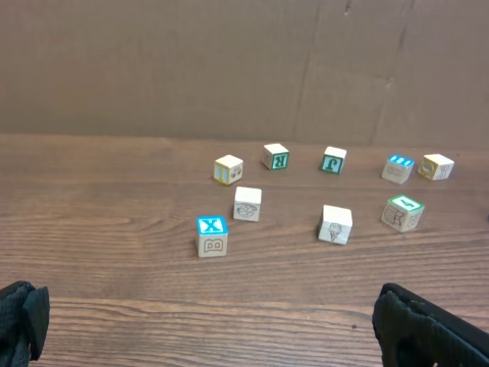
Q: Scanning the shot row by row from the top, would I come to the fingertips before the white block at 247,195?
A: no
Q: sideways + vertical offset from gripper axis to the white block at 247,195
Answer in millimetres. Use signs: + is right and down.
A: [+56, +115]
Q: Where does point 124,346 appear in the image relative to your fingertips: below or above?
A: below
